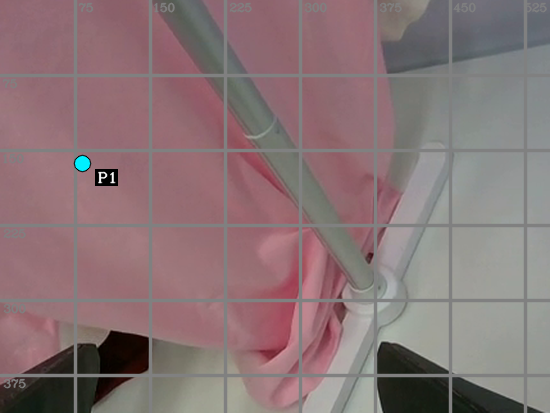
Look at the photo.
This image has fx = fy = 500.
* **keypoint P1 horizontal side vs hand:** left
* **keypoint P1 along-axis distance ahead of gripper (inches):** 7.0
